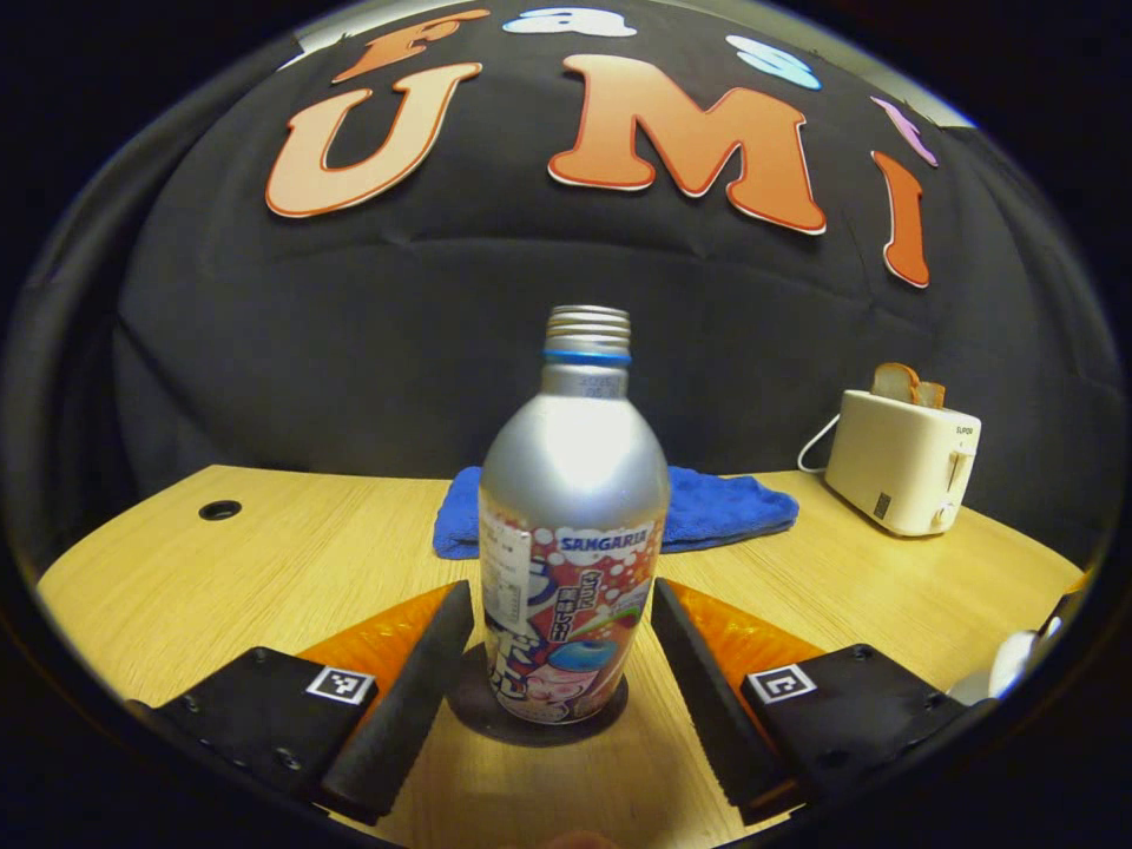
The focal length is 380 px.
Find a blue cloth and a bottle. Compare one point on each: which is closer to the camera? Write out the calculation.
Blue cloth: at (724, 508), depth: about 29.5 cm
Bottle: at (578, 469), depth: about 9.2 cm
Comparison: 9.2 < 29.5
Answer: bottle
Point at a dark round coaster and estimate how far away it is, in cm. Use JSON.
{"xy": [478, 709], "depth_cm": 11.7}
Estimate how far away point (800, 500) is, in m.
0.374
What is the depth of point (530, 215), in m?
0.315
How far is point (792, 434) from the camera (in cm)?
44.8
